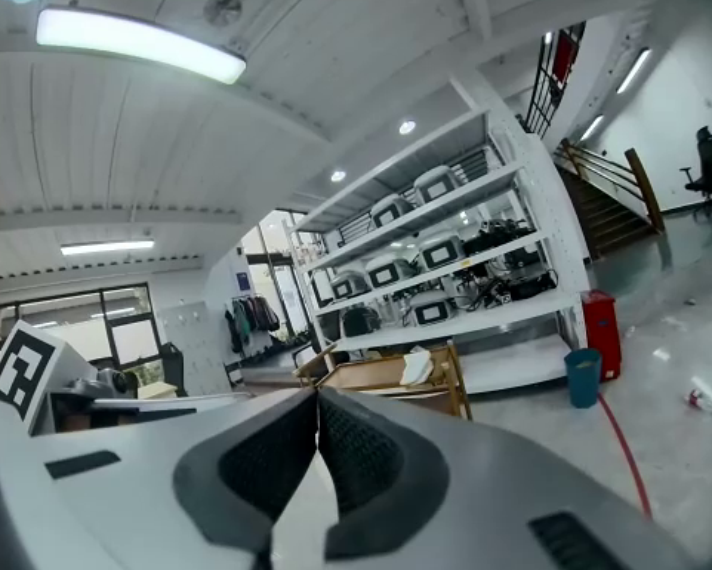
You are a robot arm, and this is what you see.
Camera-to-pixel x=329, y=350 range? In m, please. Tell me briefly. Pixel x=329, y=350 has a depth from the camera of 1.29 metres.
distance camera pixel x=173, y=361
In m, please. Tell me briefly. By my estimate, pixel x=173, y=361 is 1.79 metres from the camera.
distance camera pixel x=173, y=168
In m, please. Tell me briefly. The scene depth at pixel x=173, y=168 is 1.67 metres.
Quick one: depth of pixel x=176, y=296? In m, please. Tell me briefly. Pixel x=176, y=296 sits 3.53 metres from the camera.
